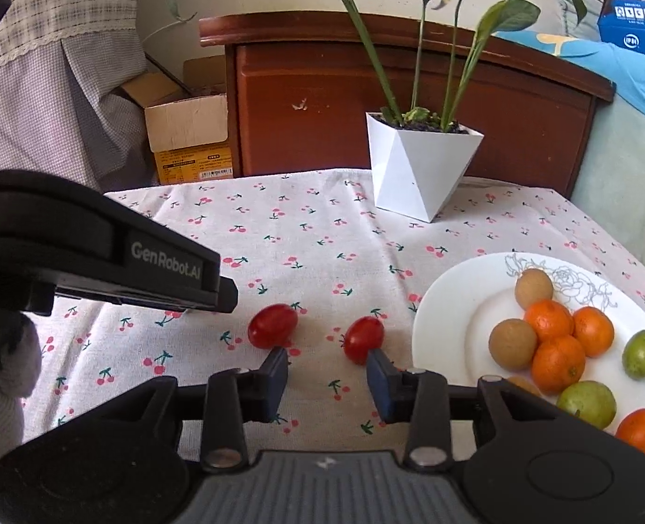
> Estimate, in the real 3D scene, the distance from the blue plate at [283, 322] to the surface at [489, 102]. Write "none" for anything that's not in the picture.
none
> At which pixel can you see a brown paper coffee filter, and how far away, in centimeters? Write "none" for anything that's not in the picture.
none
> Where along the depth axis is the white plate at [447, 305], counting from the camera? Write "none" for anything that's not in the picture.
The distance between the lens and the white plate at [447, 305] is 19.4 cm.
> Give a pixel on a white faceted plant pot, and its distance along the optical axis in centimeters. Write "none" for anything that's not in the picture.
[424, 165], 27.1 cm
